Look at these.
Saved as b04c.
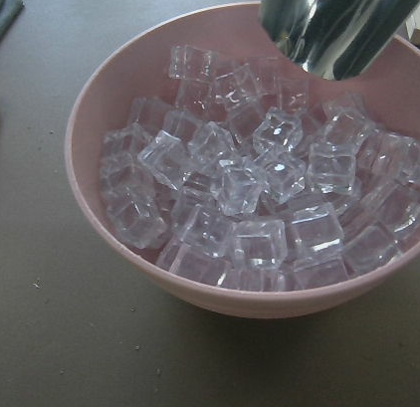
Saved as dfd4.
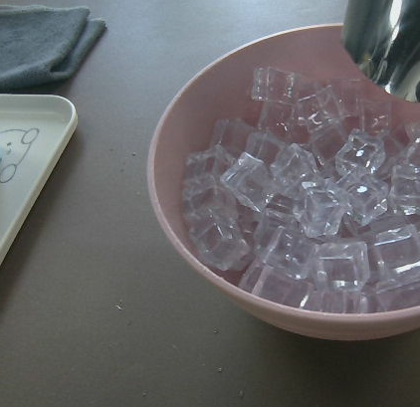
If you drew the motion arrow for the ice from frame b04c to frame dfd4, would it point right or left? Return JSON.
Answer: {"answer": "right"}
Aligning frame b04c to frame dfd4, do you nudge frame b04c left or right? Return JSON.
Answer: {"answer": "right"}
